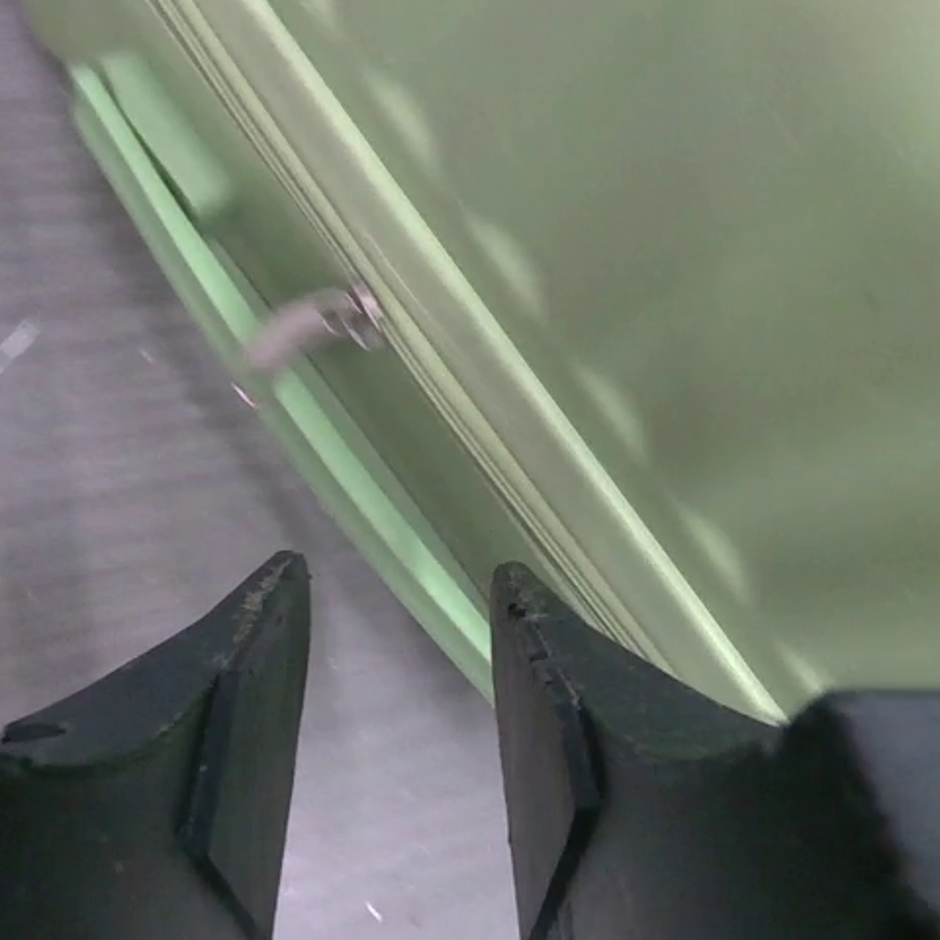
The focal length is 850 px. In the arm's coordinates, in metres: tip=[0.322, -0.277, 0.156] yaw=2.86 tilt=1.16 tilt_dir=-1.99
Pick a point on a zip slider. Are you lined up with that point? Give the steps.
Zip slider: pixel (333, 314)
Spot straight below the gripper: (272, 636)
Offset right in the picture ≈ -0.010 m (measured in the arm's xy plane; from this camera angle, the point appears right of the landing spot)
Offset up in the picture ≈ 0.054 m
Picture right, in the arm's axes = (cos(yaw), sin(yaw)) = (cos(2.86), sin(2.86)) = (-0.961, 0.278)
Picture up, in the arm's axes = (-sin(yaw), cos(yaw)) = (-0.278, -0.961)
Move = offset right × picture right + offset up × picture up = -0.010 × (-0.961, 0.278) + 0.054 × (-0.278, -0.961) = (-0.005, -0.055) m
Target = tip + move = (0.322, -0.277) + (-0.005, -0.055) = (0.317, -0.332) m
Distance to move = √((-0.005)² + (-0.055)²) = 0.055 m
Lined up (within 0.02 m)? 0.055 ≥ 0.02, so no
